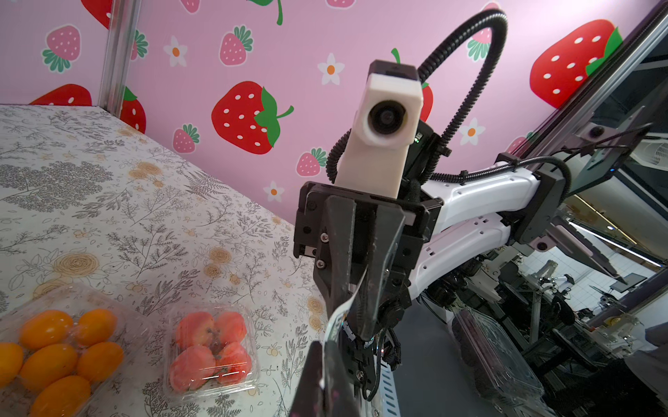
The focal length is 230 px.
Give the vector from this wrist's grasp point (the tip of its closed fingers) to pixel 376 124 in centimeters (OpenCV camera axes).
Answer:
(3.1, -10.2, 4.7)

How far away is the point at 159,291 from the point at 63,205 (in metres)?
0.194

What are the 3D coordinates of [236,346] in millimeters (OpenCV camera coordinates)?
(-105, 144, 275)

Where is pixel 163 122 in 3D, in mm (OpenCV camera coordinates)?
(-450, -244, 646)

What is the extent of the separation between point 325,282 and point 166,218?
1.283 ft

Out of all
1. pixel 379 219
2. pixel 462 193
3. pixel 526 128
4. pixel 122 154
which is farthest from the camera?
pixel 526 128

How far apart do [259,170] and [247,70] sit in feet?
0.760

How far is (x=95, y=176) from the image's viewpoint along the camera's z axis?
414mm

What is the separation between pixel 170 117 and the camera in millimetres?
640

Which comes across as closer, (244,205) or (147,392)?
(147,392)

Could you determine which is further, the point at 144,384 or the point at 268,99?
the point at 268,99

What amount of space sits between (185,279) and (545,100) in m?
0.801

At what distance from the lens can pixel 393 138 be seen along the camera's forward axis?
143 millimetres

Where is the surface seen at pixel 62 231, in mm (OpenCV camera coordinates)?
(-352, 18, 312)

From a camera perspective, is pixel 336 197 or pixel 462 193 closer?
pixel 336 197

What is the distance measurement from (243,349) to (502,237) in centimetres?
42.3

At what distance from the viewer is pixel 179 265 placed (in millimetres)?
367

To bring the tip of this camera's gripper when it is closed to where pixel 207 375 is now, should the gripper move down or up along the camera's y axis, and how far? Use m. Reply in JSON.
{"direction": "down", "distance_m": 0.106}

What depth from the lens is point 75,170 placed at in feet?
1.316

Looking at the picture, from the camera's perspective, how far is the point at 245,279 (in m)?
0.414

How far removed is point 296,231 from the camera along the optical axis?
19.0cm

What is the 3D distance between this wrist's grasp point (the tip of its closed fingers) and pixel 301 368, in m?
0.292

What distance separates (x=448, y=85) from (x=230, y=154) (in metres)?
0.574

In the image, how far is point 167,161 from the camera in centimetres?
57.0

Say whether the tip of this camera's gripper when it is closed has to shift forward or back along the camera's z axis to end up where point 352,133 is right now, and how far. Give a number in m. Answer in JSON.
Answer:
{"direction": "forward", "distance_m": 0.068}

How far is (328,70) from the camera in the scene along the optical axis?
1.824 feet

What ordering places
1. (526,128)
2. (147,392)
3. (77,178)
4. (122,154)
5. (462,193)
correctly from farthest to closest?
1. (526,128)
2. (122,154)
3. (77,178)
4. (462,193)
5. (147,392)
